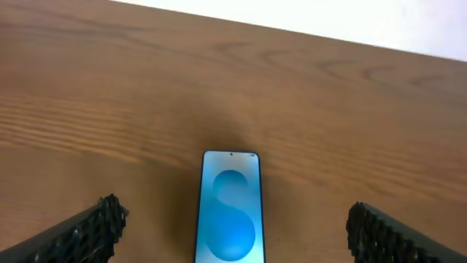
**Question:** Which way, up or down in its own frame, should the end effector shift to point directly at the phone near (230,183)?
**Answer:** Down.

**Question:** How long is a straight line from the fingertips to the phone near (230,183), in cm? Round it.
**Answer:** 20 centimetres.

